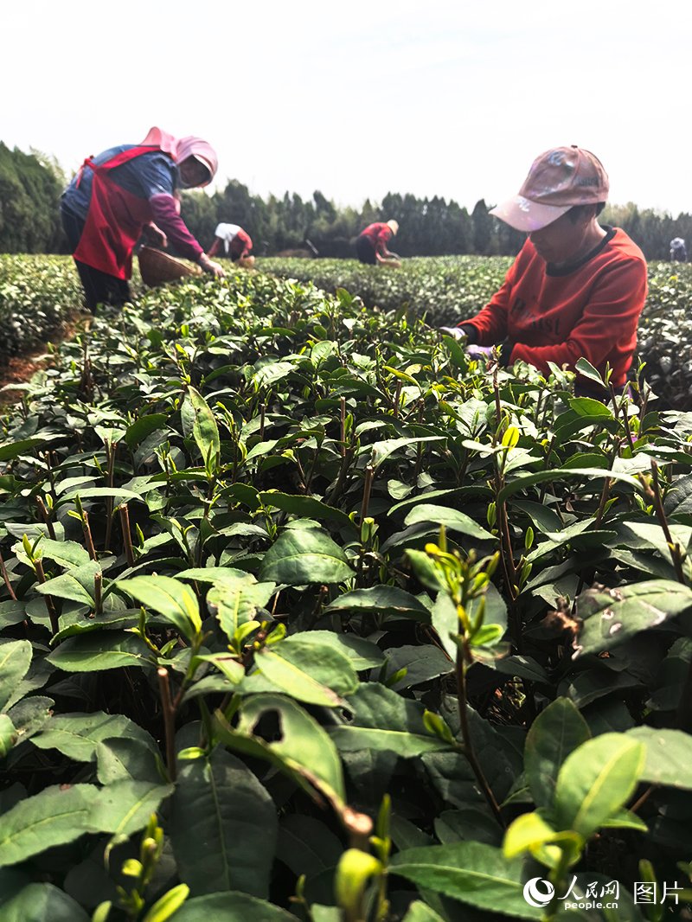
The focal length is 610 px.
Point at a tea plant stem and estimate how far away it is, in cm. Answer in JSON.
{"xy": [469, 739], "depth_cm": 37.4}
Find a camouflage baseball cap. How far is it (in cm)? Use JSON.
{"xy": [555, 188], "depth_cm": 121.8}
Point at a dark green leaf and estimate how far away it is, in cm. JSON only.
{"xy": [223, 826], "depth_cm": 37.0}
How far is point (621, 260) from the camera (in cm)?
122.4
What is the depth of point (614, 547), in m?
0.465
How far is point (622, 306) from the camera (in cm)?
121.4
